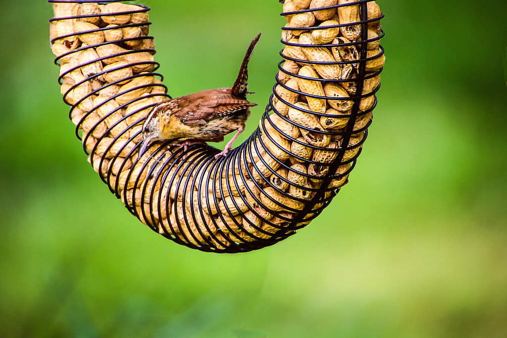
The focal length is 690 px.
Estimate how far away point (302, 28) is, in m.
0.454
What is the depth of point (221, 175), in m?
0.517
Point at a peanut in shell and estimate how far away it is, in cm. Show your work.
Location: (312, 89)
Opposite edges: (303, 66), (321, 112)
Span in pixels = sqrt((321 - 303)^2 + (112 - 66)^2) = 49 px
True span: about 3.3 cm
Depth = focal length * true span / span in pixels = 690 * 3.3 / 49 = 46.5 cm
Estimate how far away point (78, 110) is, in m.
0.547
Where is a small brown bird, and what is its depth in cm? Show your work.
Location: (203, 114)
Opposite edges: (143, 141), (253, 92)
Span in pixels = sqrt((253 - 143)^2 + (141 - 92)^2) = 120 px
True span: about 9.9 cm
Depth = focal length * true span / span in pixels = 690 * 9.9 / 120 = 56.9 cm
